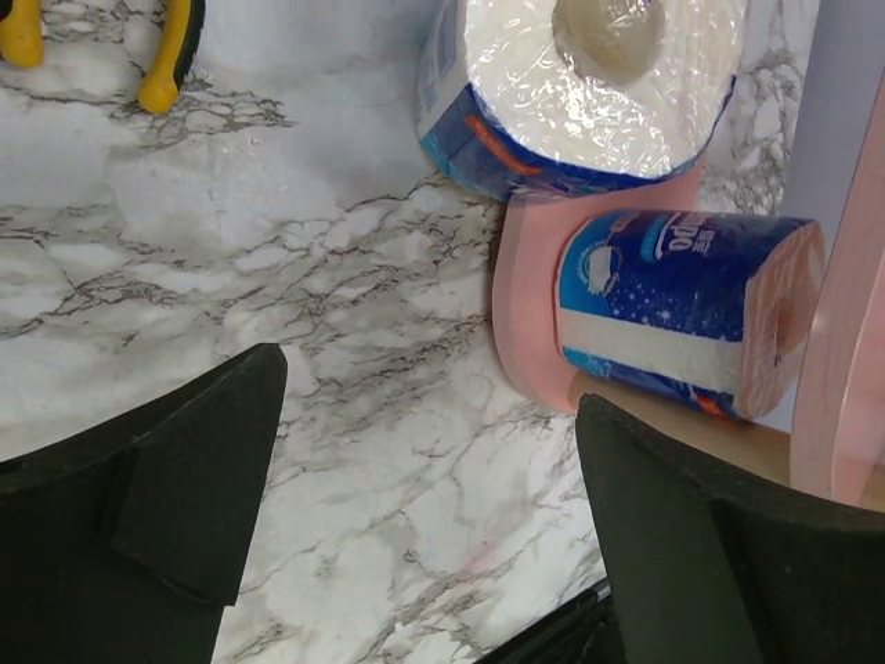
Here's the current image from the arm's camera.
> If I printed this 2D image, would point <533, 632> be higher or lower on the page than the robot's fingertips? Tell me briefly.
In the 2D image, point <533, 632> appears lower than the robot's fingertips.
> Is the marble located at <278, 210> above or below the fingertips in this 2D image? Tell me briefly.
The marble located at <278, 210> appears above the fingertips in the 2D image.
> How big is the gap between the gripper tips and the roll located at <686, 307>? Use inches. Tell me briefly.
Around 6.4 inches to the roll located at <686, 307>.
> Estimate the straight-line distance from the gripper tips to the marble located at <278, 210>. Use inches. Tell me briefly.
My estimate: 5.5 inches.
